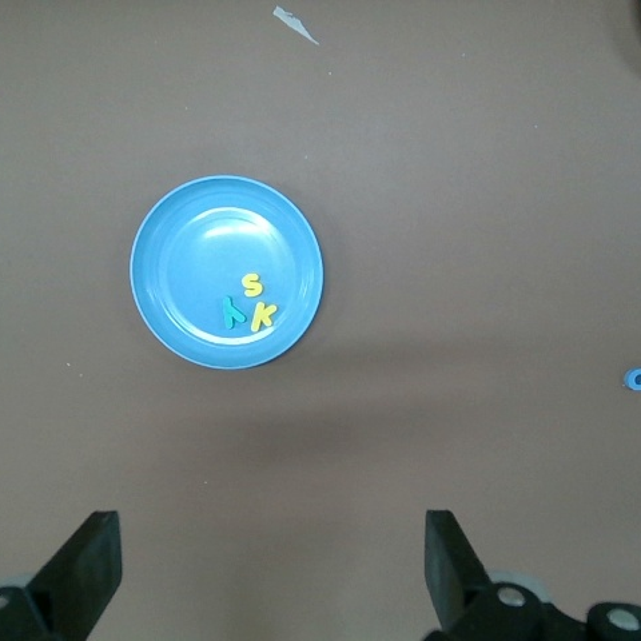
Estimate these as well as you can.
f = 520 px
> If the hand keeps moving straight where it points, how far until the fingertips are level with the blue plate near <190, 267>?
15.3 inches
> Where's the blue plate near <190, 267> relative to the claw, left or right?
left
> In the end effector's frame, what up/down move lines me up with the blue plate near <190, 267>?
3.6 inches up
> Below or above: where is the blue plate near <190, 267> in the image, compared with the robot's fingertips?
above
